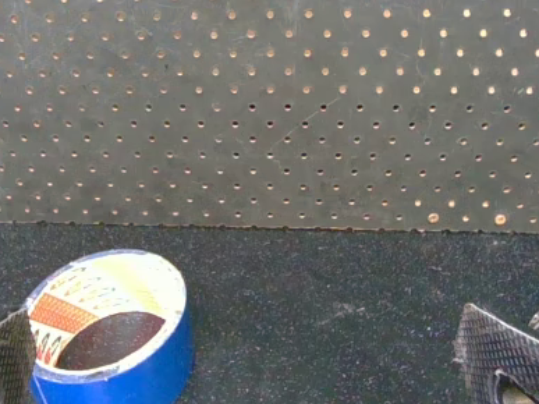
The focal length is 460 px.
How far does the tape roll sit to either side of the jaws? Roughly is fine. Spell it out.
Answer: Ninety-three millimetres left
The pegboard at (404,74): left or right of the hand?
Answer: Right
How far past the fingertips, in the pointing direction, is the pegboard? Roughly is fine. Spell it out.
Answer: Two hundred thirty-three millimetres
